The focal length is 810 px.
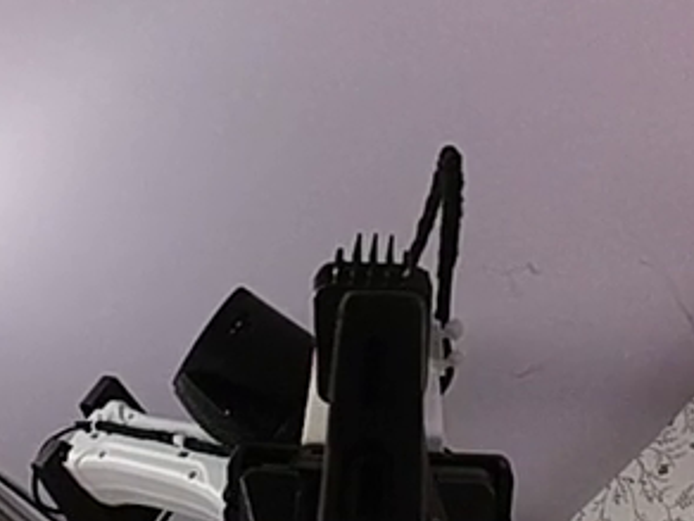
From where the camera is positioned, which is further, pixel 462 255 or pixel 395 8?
pixel 462 255

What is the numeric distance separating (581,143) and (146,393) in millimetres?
509

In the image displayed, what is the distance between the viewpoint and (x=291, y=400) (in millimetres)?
341

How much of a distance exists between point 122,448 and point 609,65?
0.577m

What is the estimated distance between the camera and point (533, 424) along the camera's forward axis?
2.746ft

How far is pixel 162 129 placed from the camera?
0.765m

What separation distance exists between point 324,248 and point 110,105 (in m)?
0.252

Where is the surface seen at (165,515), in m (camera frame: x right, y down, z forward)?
(-0.138, 0.192, 0.583)

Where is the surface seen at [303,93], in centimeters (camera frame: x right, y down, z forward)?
(-4.2, -15.8, 76.3)

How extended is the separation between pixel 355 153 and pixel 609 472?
450 mm

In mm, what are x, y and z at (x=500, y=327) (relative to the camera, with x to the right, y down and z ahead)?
(156, 68, 815)

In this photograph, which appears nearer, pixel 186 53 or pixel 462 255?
pixel 186 53

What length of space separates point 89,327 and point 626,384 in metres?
0.568

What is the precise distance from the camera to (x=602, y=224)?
79.7 cm

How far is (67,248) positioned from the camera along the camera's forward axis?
78.6cm

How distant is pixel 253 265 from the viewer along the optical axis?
0.794 metres

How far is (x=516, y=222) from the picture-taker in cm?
79.4

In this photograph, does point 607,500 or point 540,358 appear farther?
point 540,358

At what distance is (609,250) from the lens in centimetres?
80.3

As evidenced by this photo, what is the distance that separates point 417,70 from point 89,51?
1.049ft

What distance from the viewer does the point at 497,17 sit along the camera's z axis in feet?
2.471
